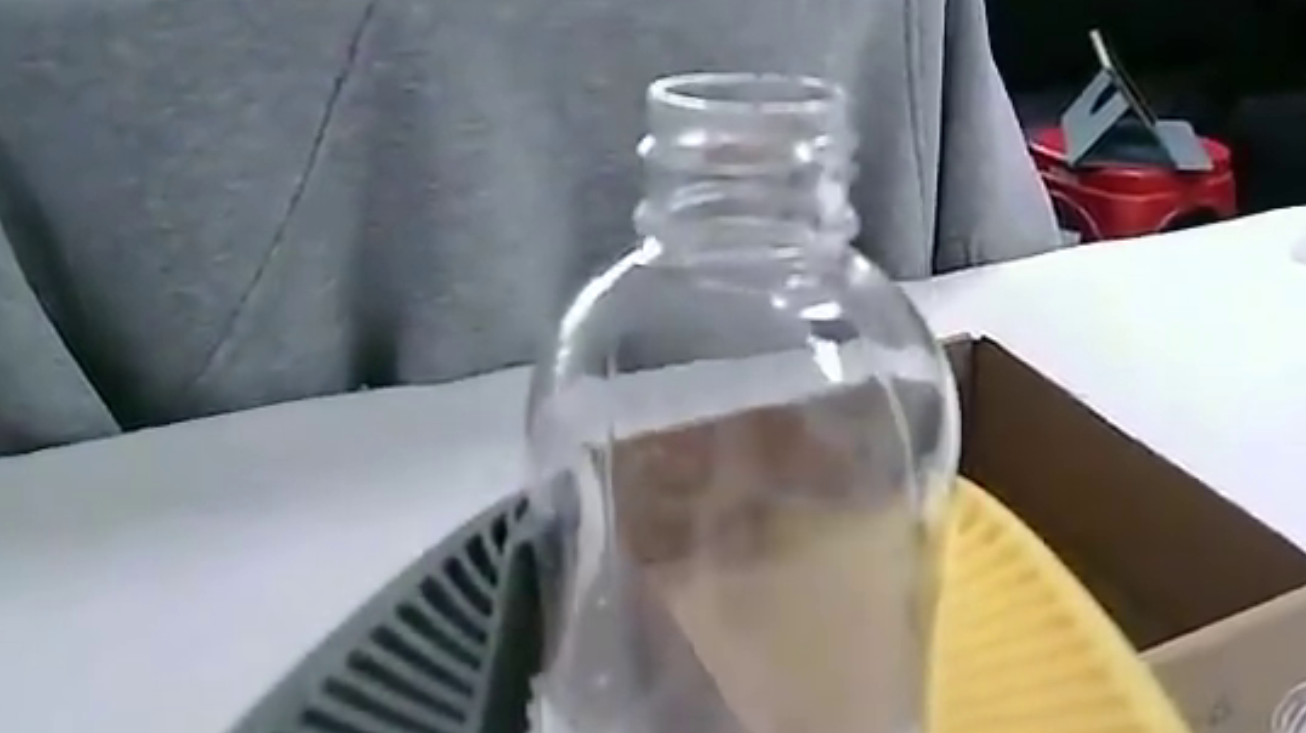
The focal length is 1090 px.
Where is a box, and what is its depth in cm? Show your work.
Position in the image: (1253, 600)
Endpoints: (993, 343), (1292, 688)
Size in the image = √((1292 − 993)² + (688 − 343)²) = 457 px
Actual size ≈ 13.4 cm
Distance from the camera = focal length × actual size ÷ size in the image = 1090 × 13.4 ÷ 457 = 32.0 cm
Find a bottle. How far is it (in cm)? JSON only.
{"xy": [746, 416], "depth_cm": 9.6}
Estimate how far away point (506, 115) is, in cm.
43.7
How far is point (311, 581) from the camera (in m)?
0.369
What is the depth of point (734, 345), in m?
0.099
